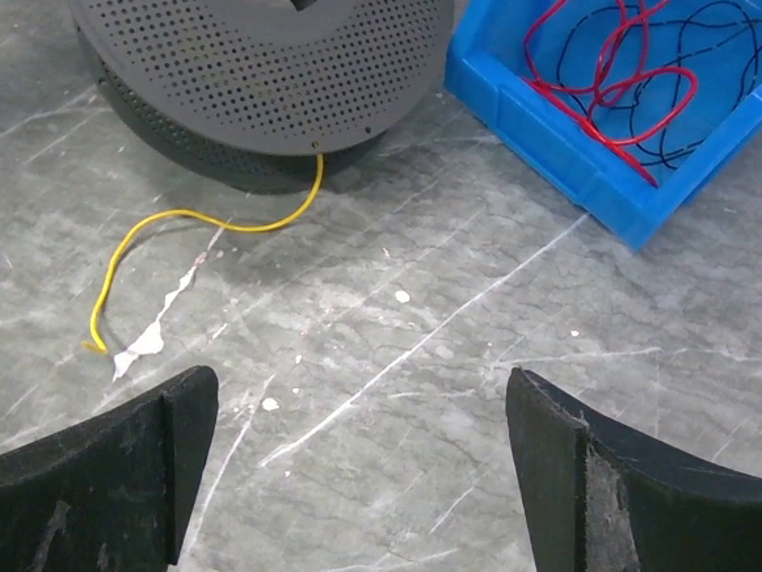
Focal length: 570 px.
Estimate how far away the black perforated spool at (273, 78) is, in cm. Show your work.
True span: about 16.1 cm
Endpoints: (114, 78), (437, 78)
Span in pixels = 437 - 114 = 323 px
Depth = focal length * true span / span in pixels = 570 * 16.1 / 323 = 28.4 cm
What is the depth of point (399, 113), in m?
0.30
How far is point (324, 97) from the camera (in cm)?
28.7
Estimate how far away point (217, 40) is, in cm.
27.2
